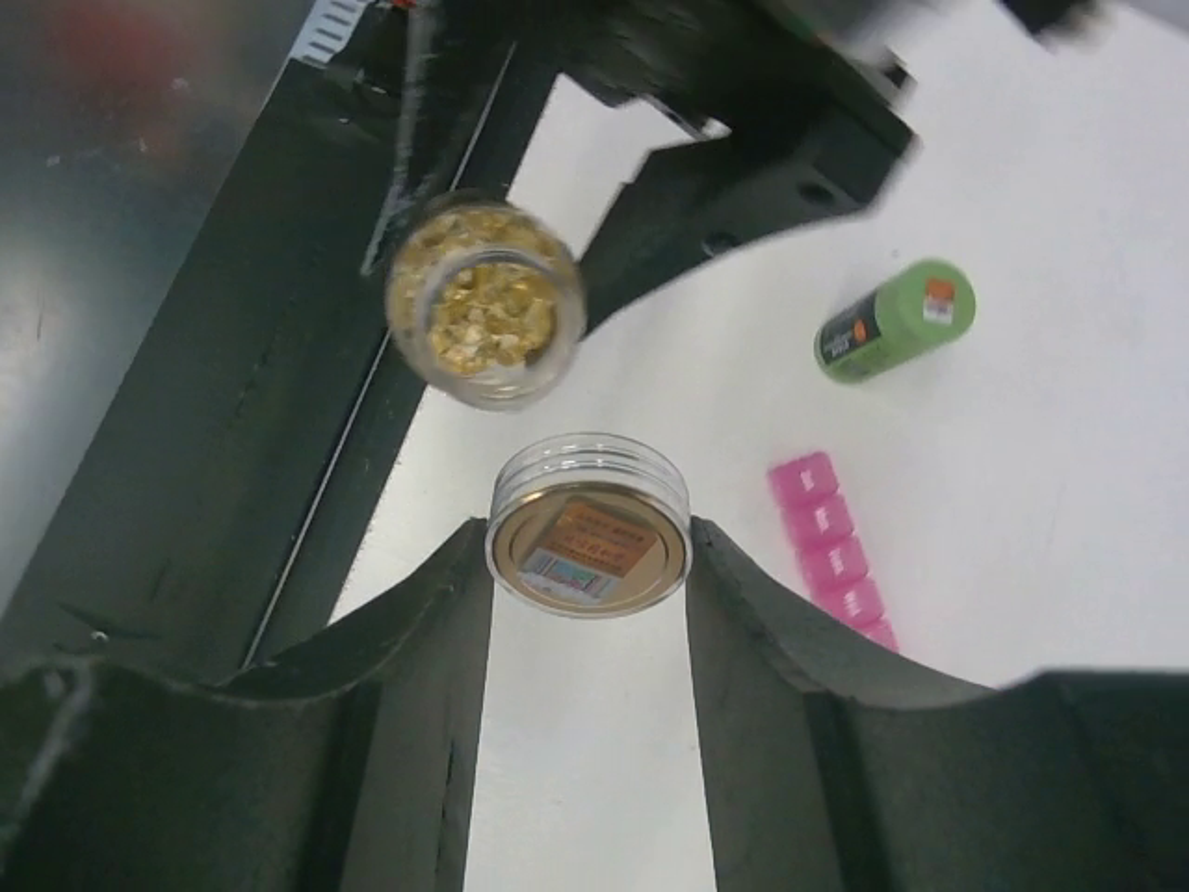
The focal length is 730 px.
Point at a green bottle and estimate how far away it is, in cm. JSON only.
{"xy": [922, 307], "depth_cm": 40.4}
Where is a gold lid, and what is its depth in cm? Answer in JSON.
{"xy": [587, 549], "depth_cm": 13.9}
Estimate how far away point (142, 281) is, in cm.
43.4
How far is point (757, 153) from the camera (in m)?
0.158
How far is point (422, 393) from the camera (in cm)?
45.8
